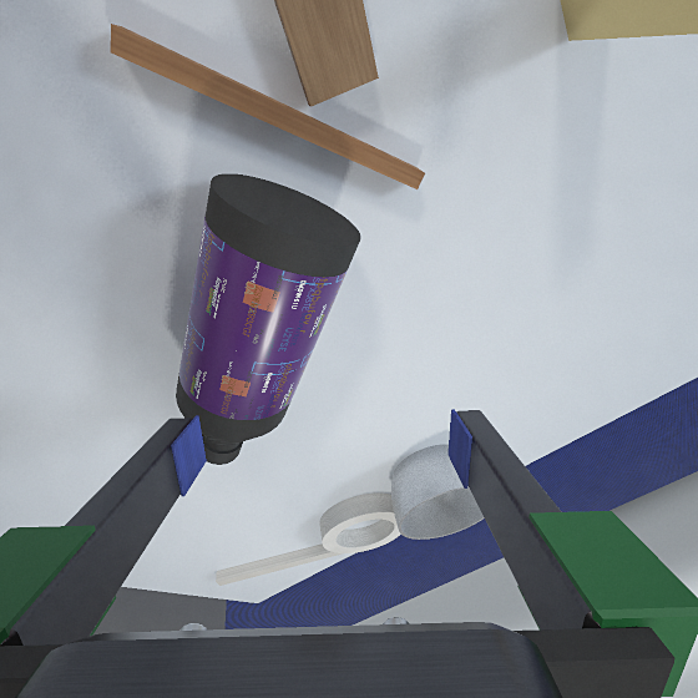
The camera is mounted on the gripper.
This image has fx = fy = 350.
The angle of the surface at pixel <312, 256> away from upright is 76°.
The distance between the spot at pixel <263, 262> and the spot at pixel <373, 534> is 44 cm.
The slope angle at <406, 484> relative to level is 82°.
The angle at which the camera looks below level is 49°.
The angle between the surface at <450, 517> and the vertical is 3°.
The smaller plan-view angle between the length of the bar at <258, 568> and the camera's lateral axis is 6°.
